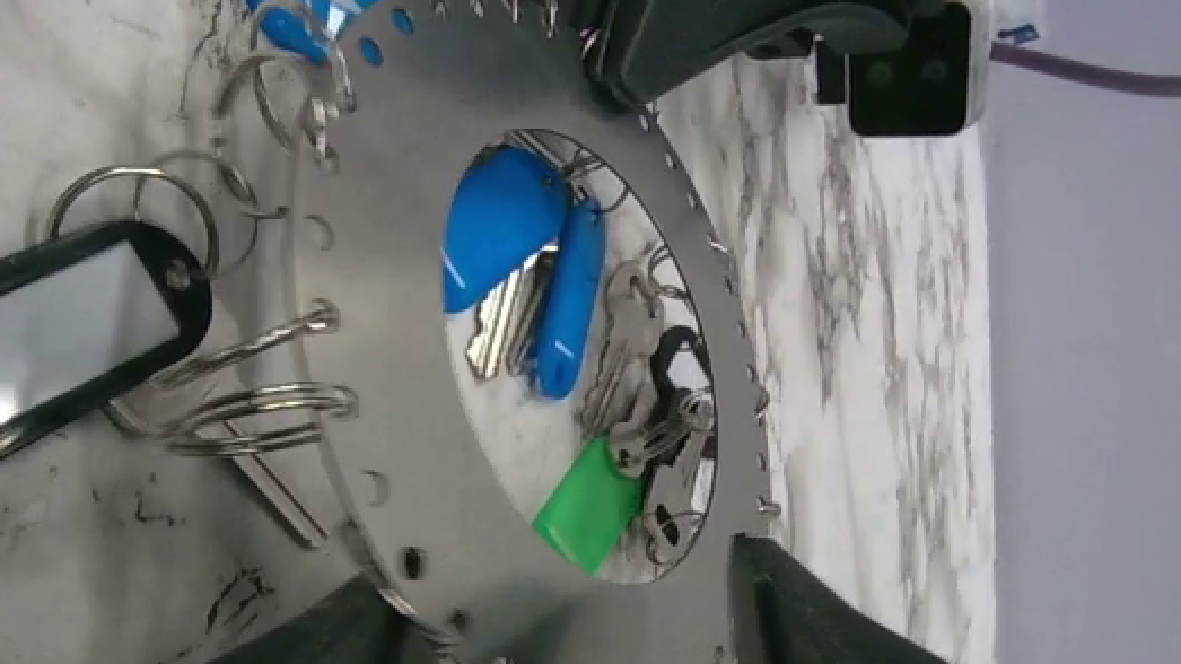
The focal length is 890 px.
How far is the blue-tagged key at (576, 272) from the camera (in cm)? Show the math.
Actual span ≈ 5.0 cm
Opposite edges: (548, 397), (593, 199)
Span in pixels = sqrt((593 - 548)^2 + (397 - 199)^2) = 203 px
Depth = focal length * actual span / span in pixels = 890 * 5.0 / 203 = 21.9 cm
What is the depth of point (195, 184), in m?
0.140
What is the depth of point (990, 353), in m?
0.644
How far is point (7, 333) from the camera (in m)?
0.111
